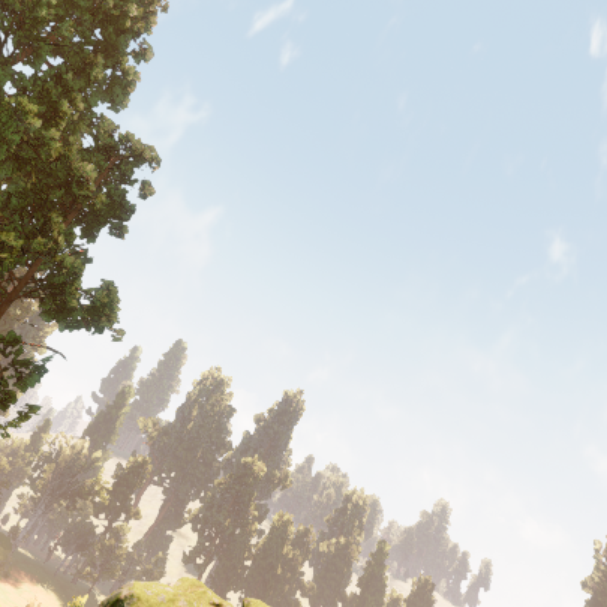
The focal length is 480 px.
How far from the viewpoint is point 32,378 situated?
72.7 ft

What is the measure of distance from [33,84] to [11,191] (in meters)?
6.71

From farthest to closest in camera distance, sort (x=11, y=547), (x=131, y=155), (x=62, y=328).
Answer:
(x=11, y=547)
(x=131, y=155)
(x=62, y=328)

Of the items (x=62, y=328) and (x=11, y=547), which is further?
(x=11, y=547)

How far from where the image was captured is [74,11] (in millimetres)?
28054

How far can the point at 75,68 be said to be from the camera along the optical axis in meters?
28.8

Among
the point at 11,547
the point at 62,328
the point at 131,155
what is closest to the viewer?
the point at 62,328

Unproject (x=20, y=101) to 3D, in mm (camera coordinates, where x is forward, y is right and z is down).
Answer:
(22459, -13663, -9671)

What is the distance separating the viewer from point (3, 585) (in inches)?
2586

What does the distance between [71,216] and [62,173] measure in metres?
2.49

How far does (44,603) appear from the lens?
68.6m

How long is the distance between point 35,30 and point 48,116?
4226 mm

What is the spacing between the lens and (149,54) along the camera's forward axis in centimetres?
3461

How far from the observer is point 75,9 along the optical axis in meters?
28.0

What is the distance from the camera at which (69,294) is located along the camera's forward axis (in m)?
22.7

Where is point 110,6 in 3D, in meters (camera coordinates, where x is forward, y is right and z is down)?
(30.80, -12.57, -19.03)

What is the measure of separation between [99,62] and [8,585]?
75.8 meters

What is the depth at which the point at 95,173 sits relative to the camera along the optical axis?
25685 mm

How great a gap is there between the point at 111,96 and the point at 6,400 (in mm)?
22336

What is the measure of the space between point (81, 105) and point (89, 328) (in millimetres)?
13534

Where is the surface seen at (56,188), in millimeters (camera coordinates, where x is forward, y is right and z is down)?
(26894, -14321, -6602)

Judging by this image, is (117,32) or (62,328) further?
(117,32)

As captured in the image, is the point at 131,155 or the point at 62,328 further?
the point at 131,155
